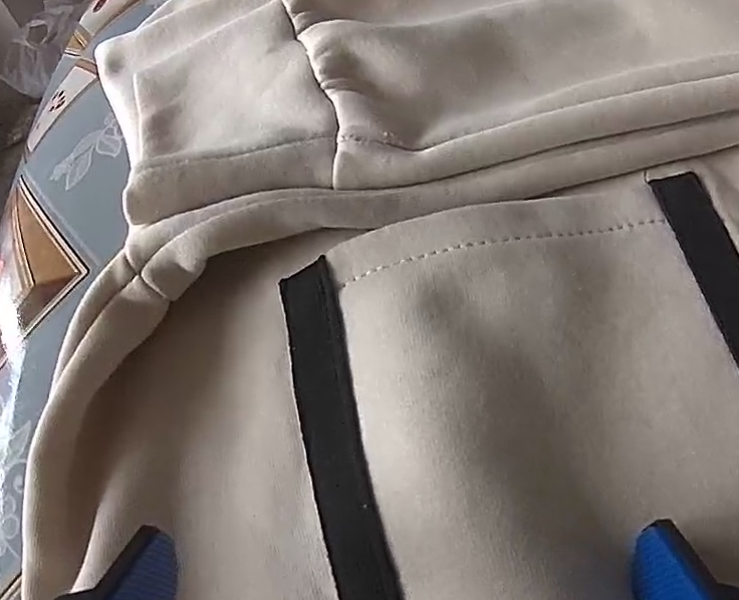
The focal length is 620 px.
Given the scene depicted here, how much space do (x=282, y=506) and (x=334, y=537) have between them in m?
0.014

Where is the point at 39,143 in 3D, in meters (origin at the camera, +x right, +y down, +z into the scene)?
(-0.178, -0.088, 0.294)

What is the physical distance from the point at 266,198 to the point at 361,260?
0.111ft

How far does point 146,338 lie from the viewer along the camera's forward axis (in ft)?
0.542

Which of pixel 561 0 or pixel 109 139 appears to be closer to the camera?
pixel 561 0

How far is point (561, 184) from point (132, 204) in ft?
0.402

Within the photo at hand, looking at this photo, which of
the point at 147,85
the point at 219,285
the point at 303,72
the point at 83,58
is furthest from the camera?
the point at 83,58

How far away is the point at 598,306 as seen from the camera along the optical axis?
136 mm

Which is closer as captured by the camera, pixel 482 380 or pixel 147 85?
pixel 482 380

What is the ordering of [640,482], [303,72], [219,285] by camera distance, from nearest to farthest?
[640,482] → [219,285] → [303,72]

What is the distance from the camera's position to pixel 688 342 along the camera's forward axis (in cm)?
12.9

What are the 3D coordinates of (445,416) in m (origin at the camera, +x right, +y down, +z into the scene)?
(0.015, 0.023, 0.123)

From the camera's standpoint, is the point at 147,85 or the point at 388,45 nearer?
the point at 388,45

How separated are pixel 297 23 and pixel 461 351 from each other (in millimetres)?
152

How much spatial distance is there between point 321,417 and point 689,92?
140mm

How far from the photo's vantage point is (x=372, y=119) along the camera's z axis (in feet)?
0.567

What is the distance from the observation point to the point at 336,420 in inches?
5.24

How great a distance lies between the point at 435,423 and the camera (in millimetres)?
122

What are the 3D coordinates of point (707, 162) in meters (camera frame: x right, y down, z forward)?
(0.097, -0.043, 0.159)

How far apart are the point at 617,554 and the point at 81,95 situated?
1.064ft

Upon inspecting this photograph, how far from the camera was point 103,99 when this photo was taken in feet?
0.928

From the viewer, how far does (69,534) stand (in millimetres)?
136

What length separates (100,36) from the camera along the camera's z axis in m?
0.351
